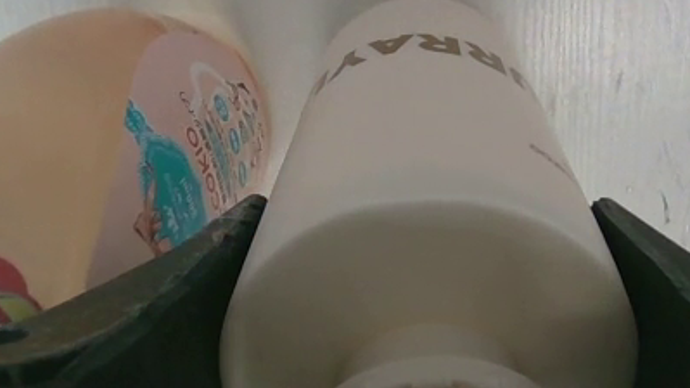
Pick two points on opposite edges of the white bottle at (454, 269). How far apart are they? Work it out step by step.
Physical size ≈ 5.7 cm
Opposite edges: (243, 272), (615, 267)
Size in the image = √((615 - 243)² + (272 - 267)²) = 372 px
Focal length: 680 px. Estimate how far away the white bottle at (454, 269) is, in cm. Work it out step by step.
Distance from the camera = focal length · physical size / size in the image = 680 · 5.7 / 372 = 10.4 cm
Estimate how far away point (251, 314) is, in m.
0.098
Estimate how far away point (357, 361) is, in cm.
9.5
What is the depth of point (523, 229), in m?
0.099
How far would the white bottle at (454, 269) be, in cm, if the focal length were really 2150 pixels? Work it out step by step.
Distance from the camera = focal length · physical size / size in the image = 2150 · 5.7 / 372 = 32.9 cm
